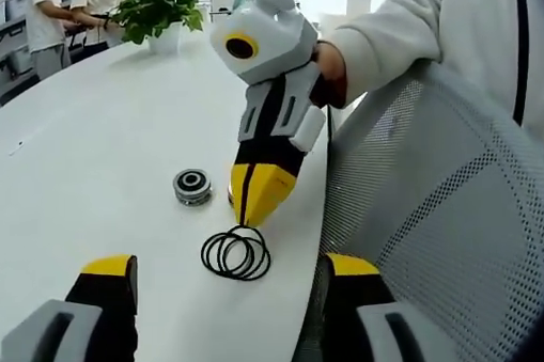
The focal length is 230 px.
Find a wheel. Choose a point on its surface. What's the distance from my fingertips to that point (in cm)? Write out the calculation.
Where the fingertips would meet: at (245, 260), depth ≈ 11.6 cm
Wheel: at (191, 185), depth ≈ 23.7 cm
Ahead = object depth − fingertip depth = 23.7 − 11.6 = 12.1 cm
Right of the fingertips ≈ -5.4 cm
Down from the fingertips ≈ -2.6 cm
Straight-line distance = √(ahead² + right² + down²) = √(12.1² + (-5.4)² + (-2.6)²) = 13.5 cm
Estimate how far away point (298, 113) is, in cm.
15.4
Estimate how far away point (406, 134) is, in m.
0.198
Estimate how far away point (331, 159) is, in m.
0.321
